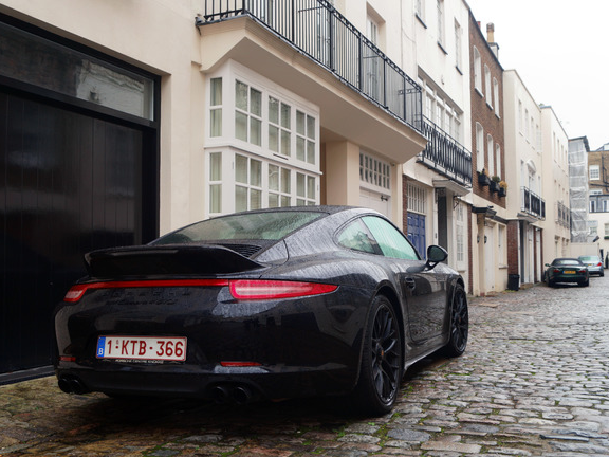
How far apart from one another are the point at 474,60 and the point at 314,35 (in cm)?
1513

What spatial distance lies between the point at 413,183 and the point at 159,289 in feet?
44.7

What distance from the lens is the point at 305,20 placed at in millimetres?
9915

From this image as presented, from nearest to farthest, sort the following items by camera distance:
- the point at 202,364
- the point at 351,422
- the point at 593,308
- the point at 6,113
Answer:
the point at 202,364, the point at 351,422, the point at 6,113, the point at 593,308

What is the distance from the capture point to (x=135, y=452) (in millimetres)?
3399

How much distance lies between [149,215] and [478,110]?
18519mm

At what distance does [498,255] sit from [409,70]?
12930 mm

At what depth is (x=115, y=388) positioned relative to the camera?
3503mm

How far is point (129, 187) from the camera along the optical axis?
276 inches

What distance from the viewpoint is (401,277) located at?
479 cm

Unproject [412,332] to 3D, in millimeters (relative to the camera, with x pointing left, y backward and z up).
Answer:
(-849, -4885, -815)

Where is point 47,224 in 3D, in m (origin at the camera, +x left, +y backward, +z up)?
(2.41, -5.91, 0.03)

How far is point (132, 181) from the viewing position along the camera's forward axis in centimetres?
708

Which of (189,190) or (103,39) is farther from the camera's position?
(189,190)

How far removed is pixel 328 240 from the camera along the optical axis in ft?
13.7

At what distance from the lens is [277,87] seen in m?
9.12

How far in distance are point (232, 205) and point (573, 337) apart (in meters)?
5.07

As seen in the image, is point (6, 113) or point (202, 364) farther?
point (6, 113)

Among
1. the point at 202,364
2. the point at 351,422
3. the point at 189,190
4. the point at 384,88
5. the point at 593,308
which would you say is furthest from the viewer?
the point at 593,308

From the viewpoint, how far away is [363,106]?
11335 millimetres

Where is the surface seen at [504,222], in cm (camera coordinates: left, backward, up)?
(-890, -2763, 26)

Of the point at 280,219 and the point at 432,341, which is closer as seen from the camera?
the point at 280,219

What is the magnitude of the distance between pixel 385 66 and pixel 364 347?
9.71m
